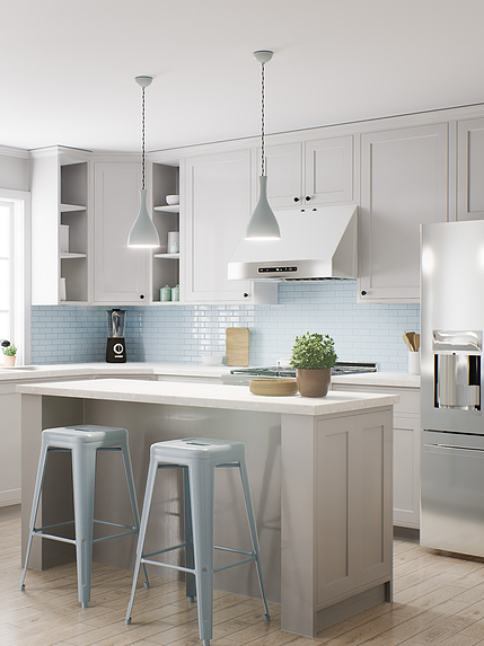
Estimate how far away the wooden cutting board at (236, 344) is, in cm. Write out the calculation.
Edge pixels: (237, 327), (237, 366)
True size ≈ 29.0 cm
Size in pixels = 366 − 327 = 39 px
Focal length ≈ 840 px
Depth = focal length × true size ÷ size in pixels = 840 × 29.0 ÷ 39 = 624.6 cm
